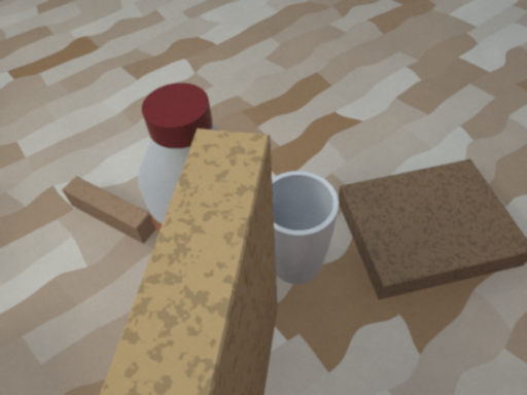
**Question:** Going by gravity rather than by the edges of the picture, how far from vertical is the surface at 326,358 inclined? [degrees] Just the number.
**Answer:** 90

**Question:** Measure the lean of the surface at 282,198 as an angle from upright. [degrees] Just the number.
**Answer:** 2

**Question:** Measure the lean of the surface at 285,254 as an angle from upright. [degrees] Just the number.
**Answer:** 3

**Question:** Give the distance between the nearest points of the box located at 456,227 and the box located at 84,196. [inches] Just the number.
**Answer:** 5.5

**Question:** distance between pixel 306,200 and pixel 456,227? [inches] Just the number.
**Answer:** 4.1

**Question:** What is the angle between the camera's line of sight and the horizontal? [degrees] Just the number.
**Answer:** 52

